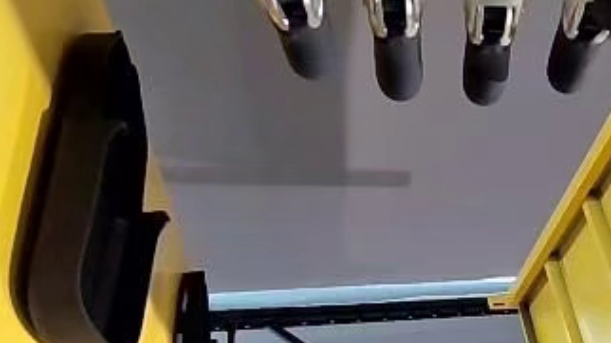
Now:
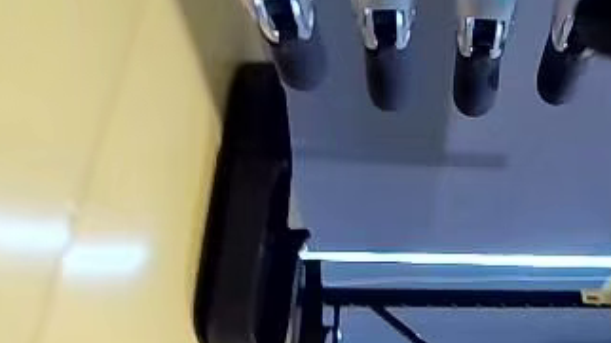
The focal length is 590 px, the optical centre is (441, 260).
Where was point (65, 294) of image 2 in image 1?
out of view
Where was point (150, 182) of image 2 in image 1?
out of view
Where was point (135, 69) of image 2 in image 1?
out of view
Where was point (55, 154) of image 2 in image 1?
out of view
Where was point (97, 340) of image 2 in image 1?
out of view
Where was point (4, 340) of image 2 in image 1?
out of view
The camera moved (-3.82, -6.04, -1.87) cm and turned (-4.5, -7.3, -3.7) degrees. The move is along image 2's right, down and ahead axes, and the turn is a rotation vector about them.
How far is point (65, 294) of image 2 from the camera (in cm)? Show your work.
Same point in image 1: out of view, so can't triangulate
Estimated depth: about 23.2 cm
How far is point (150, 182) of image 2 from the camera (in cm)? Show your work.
Same point in image 1: out of view, so can't triangulate
Estimated depth: about 31.2 cm
